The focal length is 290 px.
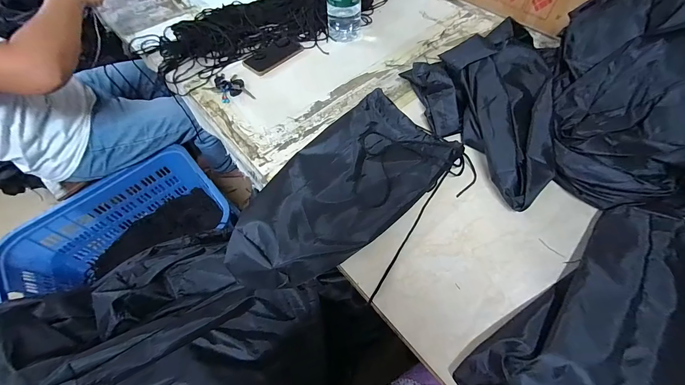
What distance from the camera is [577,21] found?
63.4 cm

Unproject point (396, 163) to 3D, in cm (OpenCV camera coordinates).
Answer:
(10.5, -5.7, 56.6)

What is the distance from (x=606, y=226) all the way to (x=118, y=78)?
1.374 metres

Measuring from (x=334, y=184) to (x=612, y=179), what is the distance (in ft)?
1.553

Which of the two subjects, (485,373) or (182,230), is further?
(182,230)

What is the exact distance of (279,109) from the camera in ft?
2.227

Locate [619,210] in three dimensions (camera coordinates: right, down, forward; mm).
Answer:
(466, 30, 491)

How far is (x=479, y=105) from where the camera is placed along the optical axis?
0.587m

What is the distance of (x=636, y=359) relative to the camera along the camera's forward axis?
0.368 m

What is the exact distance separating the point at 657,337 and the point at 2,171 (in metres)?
1.862

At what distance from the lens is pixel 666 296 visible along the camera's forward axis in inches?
15.57

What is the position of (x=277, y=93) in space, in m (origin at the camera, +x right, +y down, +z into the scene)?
(-0.158, -0.241, 0.706)

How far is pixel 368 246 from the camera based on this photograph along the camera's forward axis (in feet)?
1.649

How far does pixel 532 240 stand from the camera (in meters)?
0.491

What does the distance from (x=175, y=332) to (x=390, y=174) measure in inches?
17.73

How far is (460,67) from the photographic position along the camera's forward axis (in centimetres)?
62.4

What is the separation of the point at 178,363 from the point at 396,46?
871mm

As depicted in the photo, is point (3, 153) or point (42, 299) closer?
point (42, 299)

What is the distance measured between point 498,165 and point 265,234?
41.3 cm

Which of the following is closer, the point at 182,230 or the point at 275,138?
the point at 275,138

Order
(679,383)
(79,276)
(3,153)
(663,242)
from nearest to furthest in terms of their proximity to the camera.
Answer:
1. (679,383)
2. (663,242)
3. (3,153)
4. (79,276)

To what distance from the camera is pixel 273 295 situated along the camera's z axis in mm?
593

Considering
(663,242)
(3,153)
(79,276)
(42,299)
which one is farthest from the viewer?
(79,276)
